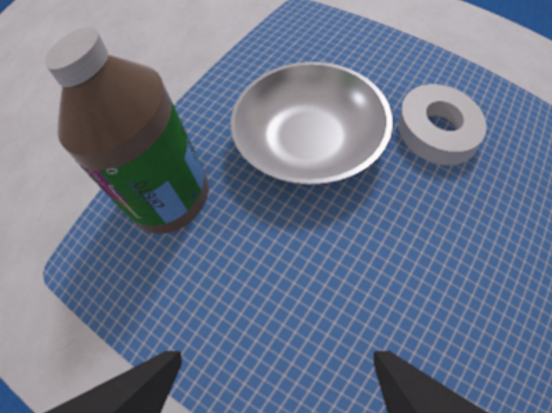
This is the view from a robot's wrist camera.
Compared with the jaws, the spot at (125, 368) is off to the left.
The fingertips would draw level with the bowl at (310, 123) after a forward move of 8 in.
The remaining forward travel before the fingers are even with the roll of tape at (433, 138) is 6 in.
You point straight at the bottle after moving 3 in left and 3 in up.
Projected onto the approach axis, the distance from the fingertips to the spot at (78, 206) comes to 7 in.
